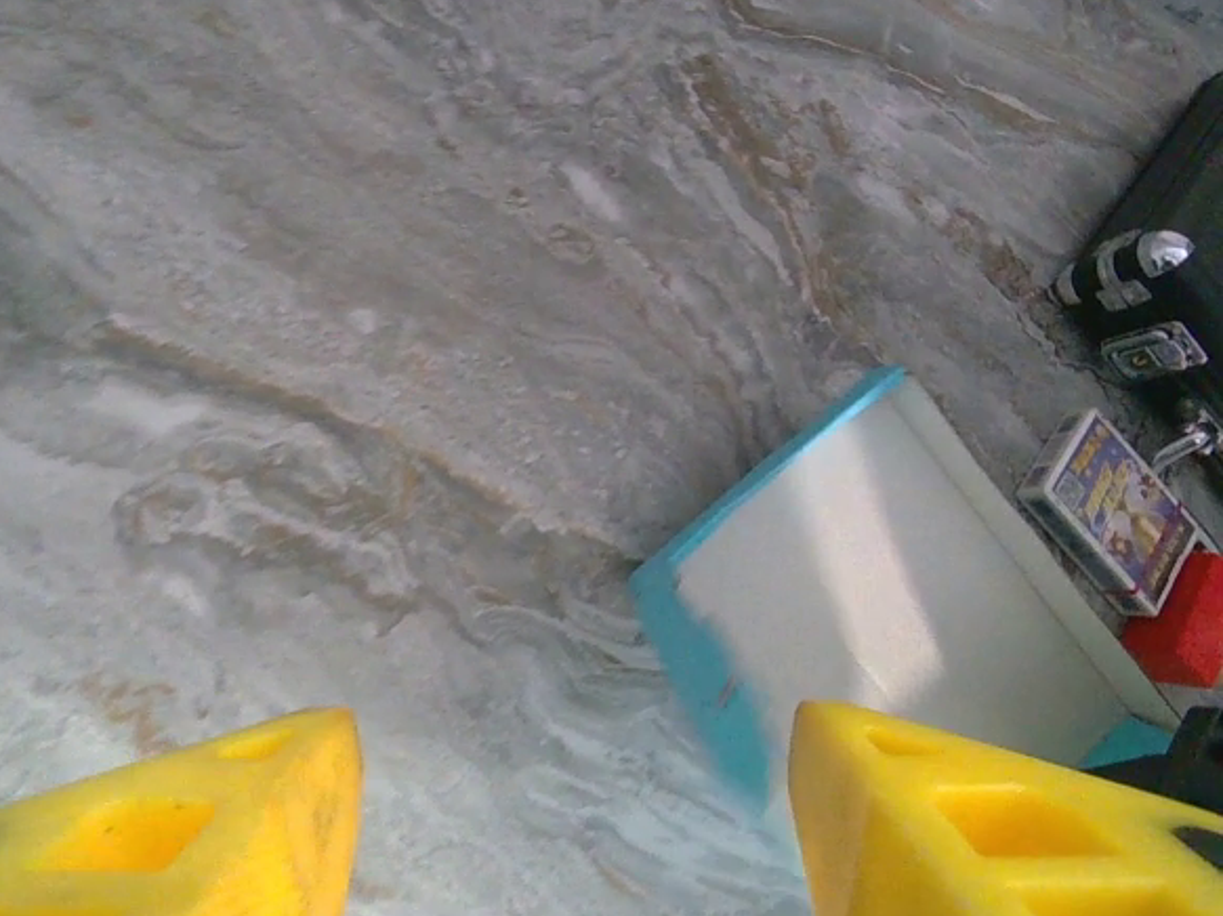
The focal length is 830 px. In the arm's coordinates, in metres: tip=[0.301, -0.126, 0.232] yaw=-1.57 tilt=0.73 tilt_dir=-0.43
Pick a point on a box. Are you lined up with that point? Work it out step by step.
Box: at (1100, 501)
Spot straight below the gripper: (359, 655)
Offset right in the image ≈ 0.344 m
Offset up in the image ≈ 0.067 m
Image right, in the arm's axes = (cos(yaw), sin(yaw)) = (cos(-1.57), sin(-1.57)) = (0.001, -1.000)
Image up, in the arm's axes = (-sin(yaw), cos(yaw)) = (1.000, 0.001)
Move = offset right · image right + offset up · image up = 0.344 · (0.001, -1.000) + 0.067 · (1.000, 0.001) = (0.067, -0.344) m
Target = tip + move = (0.301, -0.126) + (0.067, -0.344) = (0.368, -0.470) m
Length of the move = √(0.067² + (-0.344)²) = 0.350 m
Lined up (within 0.02 m)? 0.350 ≥ 0.02, so no
